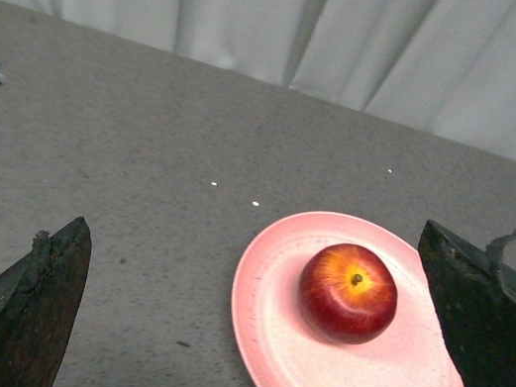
[request] To open up space between the gripper and the apple, which way should the gripper move sideways?
[reply] left
[request] Which horizontal way, in image terms, does the plate seen at x=270, y=335 need to be moved to align with the gripper?
[reply] left
[request] Should the gripper move down or up in the image if it needs to back off from the apple?
[reply] up
